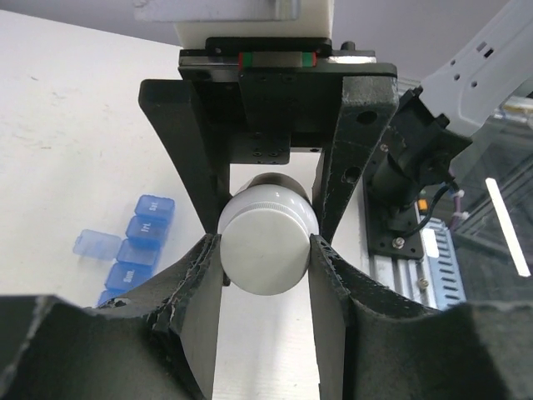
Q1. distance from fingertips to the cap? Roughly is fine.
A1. 13 mm

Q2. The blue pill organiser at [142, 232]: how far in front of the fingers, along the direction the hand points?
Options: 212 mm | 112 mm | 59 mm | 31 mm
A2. 112 mm

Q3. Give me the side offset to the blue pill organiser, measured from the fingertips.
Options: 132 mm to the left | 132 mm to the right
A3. 132 mm to the left

